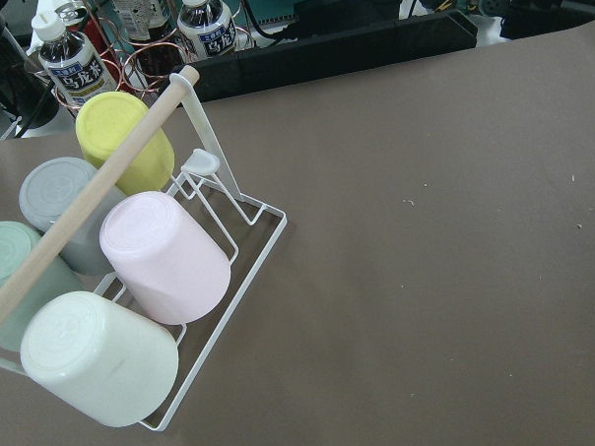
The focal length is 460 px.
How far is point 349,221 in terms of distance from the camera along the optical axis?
1.520 feet

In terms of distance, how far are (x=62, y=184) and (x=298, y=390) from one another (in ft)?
0.812

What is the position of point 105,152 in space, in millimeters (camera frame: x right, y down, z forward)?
(-142, -53, 341)

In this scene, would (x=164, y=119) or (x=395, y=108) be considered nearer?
(x=164, y=119)

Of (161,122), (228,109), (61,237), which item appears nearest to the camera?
(61,237)

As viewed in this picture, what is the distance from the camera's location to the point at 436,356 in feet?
1.290

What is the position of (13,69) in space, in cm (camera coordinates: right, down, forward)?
(-39.6, -21.5, 63.8)

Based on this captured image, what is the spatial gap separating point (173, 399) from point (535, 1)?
0.640 meters

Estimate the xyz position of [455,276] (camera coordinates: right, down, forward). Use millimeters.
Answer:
(147, 49, 425)

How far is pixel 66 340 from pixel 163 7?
0.480 m

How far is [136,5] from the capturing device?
576 mm

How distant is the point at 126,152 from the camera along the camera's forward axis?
0.313 m

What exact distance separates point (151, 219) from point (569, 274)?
366 millimetres

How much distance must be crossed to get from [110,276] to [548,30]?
0.612 meters

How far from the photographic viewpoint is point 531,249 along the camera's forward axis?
430 mm

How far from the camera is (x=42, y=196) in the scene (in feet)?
1.038

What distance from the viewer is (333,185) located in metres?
0.485

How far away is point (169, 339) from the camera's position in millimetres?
332

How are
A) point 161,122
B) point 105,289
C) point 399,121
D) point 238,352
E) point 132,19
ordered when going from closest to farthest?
point 161,122, point 238,352, point 105,289, point 399,121, point 132,19

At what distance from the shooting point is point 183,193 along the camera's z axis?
467mm

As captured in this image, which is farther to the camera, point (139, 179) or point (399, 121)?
point (399, 121)

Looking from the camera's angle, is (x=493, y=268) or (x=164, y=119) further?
(x=493, y=268)

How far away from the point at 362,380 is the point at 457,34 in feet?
1.350
